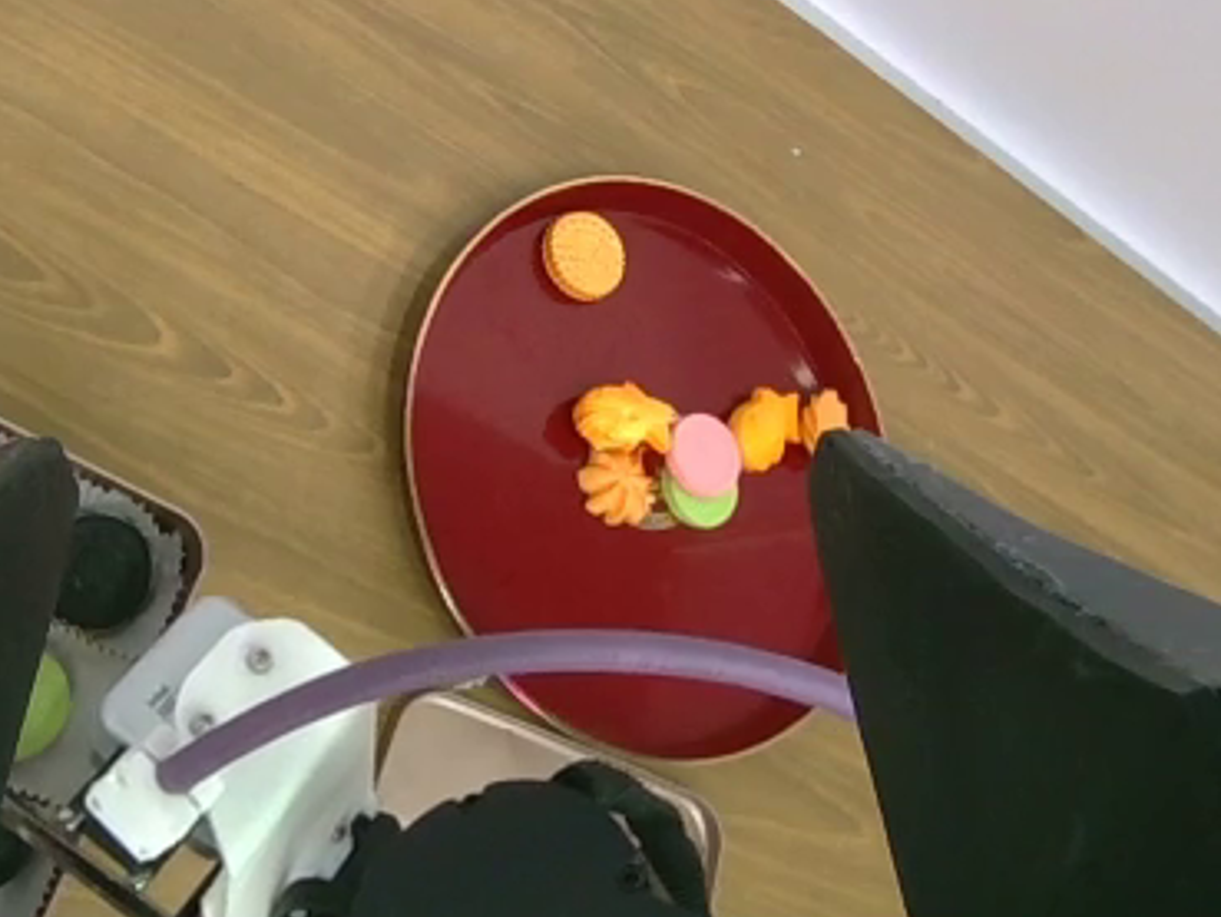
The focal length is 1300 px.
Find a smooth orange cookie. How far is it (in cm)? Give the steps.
Pixel: (584, 253)
Edges: (584, 213), (584, 299)
Size in the image = 299 - 213 = 86 px
Physical size ~ 4.7 cm
Depth = focal length * physical size / size in the image = 1300 * 4.7 / 86 = 71.0 cm
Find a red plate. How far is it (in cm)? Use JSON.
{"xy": [716, 319], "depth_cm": 72.8}
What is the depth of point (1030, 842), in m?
0.09
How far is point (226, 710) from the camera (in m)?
0.27
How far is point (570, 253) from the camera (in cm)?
67.8
